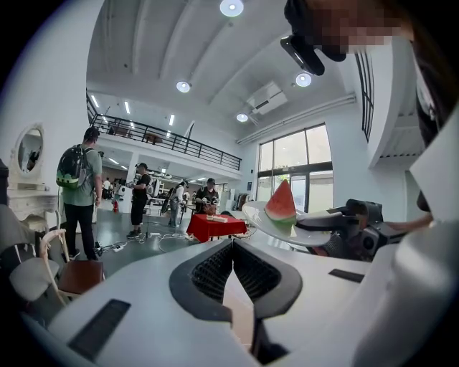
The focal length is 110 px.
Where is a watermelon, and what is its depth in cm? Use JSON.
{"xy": [280, 208], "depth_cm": 16.5}
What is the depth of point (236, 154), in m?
6.183
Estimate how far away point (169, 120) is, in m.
4.324
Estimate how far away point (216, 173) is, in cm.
544.8
